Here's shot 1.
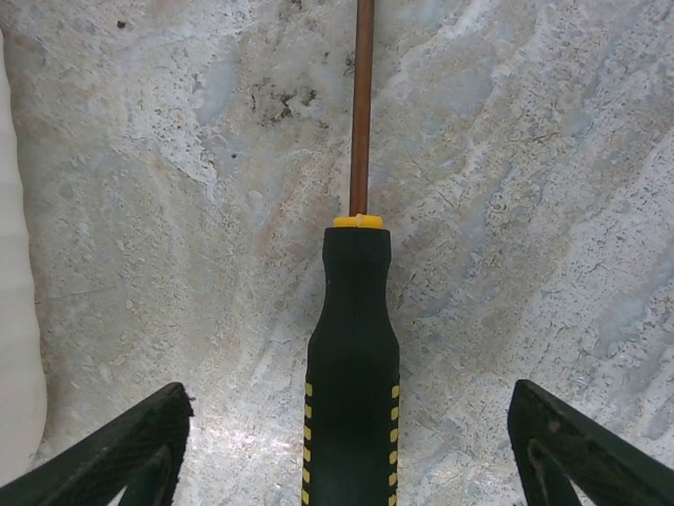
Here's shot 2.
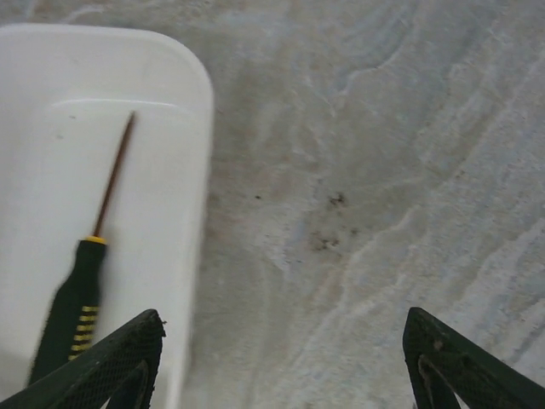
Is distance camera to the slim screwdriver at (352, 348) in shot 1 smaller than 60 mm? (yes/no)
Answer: No.
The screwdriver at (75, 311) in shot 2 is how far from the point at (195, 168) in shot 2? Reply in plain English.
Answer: The point at (195, 168) in shot 2 and the screwdriver at (75, 311) in shot 2 are 118 mm apart.
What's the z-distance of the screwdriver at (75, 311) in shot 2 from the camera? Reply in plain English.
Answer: The distance between the lens and the screwdriver at (75, 311) in shot 2 is 200 mm.
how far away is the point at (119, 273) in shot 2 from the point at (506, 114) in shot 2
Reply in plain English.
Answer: From the point at (506, 114) in shot 2 to the point at (119, 273) in shot 2 it is 311 mm.
